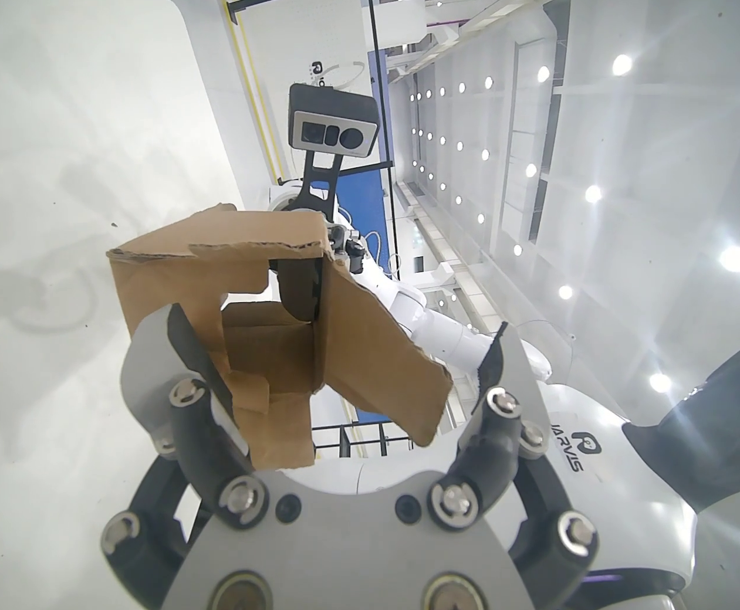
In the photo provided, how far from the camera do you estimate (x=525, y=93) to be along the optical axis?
4.317 m

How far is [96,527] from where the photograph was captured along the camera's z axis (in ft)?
0.666

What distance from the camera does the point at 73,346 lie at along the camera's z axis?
0.699ft

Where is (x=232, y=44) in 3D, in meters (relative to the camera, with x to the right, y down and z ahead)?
(-1.094, -2.095, 2.094)

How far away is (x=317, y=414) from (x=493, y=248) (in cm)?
472.0

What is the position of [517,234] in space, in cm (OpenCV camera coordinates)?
(264.4, -126.9, 515.8)

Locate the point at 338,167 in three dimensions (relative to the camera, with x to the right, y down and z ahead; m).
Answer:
(-0.029, -0.129, 0.263)

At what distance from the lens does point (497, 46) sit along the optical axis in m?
4.526

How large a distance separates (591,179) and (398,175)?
4.266 meters

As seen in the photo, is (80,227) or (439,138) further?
(439,138)

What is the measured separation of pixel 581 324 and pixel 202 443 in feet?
17.065

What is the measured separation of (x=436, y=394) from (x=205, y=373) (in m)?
0.076

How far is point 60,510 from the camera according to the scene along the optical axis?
17.6 centimetres

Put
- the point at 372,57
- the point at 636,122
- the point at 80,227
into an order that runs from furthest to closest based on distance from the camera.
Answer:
the point at 636,122 → the point at 372,57 → the point at 80,227

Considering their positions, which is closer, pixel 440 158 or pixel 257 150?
pixel 257 150

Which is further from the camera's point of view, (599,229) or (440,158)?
(440,158)

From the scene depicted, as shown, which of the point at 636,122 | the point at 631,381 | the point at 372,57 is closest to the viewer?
the point at 372,57

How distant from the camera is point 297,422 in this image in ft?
0.438

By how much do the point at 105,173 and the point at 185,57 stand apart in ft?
1.062

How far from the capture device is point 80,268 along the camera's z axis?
22.8 cm

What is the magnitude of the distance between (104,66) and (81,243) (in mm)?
211

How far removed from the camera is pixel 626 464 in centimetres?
33.3

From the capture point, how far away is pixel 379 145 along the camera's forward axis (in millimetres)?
2654
